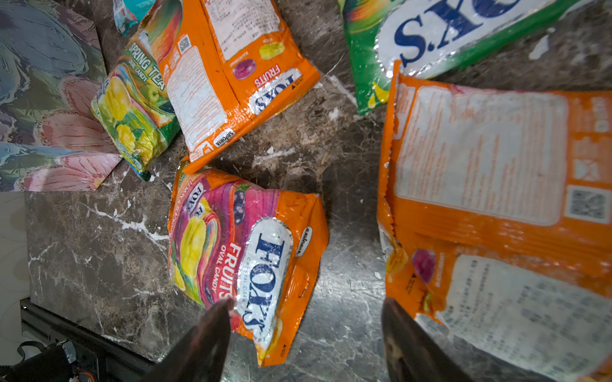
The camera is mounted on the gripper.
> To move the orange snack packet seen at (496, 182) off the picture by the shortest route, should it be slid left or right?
right
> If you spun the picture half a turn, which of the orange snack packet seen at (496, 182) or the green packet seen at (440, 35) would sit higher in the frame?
the orange snack packet
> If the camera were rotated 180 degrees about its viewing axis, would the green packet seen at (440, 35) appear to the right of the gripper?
no
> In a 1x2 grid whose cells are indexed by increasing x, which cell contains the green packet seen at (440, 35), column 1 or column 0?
column 1
